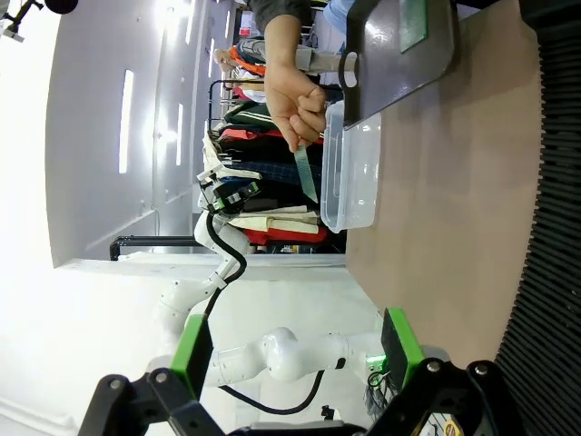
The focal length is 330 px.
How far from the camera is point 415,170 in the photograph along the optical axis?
23.57 inches

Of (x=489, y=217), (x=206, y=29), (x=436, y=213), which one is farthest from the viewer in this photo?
(x=206, y=29)

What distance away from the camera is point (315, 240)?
221.5 cm

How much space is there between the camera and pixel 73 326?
1965 millimetres

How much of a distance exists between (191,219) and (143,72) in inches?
132.44

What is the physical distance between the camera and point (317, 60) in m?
3.058

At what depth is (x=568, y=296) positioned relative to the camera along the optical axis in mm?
220

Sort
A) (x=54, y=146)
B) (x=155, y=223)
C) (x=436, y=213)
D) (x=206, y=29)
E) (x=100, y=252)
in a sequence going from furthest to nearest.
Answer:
1. (x=206, y=29)
2. (x=155, y=223)
3. (x=100, y=252)
4. (x=54, y=146)
5. (x=436, y=213)

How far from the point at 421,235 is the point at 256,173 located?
1487mm

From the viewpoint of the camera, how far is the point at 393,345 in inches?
4.60

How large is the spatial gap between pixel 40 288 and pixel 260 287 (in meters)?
1.670

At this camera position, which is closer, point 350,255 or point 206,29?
point 350,255

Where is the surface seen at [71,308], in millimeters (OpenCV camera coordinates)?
(-1584, 599, 1934)

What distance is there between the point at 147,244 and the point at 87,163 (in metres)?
0.932

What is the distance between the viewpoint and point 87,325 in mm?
1971

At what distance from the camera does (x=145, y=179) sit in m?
3.869

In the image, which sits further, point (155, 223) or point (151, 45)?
point (155, 223)

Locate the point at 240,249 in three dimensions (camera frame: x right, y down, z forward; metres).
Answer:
(-0.148, 0.070, 0.948)

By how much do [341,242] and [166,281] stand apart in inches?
52.82

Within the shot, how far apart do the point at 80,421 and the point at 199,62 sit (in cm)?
648.3

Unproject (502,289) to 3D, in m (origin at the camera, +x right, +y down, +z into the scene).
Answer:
(0.260, 0.079, 0.338)

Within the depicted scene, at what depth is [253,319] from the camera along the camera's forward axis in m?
2.057

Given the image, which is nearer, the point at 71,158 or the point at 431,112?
the point at 431,112
